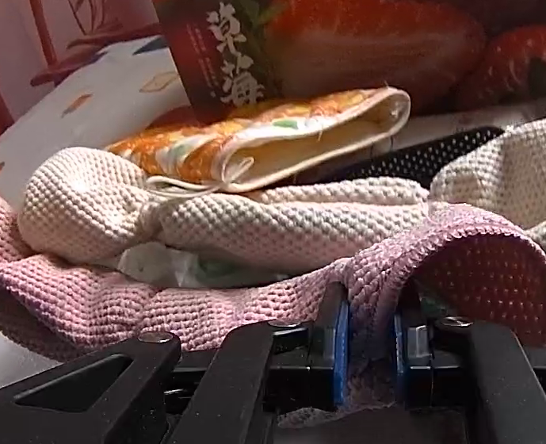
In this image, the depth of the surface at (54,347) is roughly 25.6 cm.
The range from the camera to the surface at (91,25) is 96.6 cm.
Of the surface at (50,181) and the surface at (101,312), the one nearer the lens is the surface at (101,312).
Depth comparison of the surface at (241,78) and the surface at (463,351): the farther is the surface at (241,78).
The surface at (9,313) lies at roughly 26.3 cm from the camera.
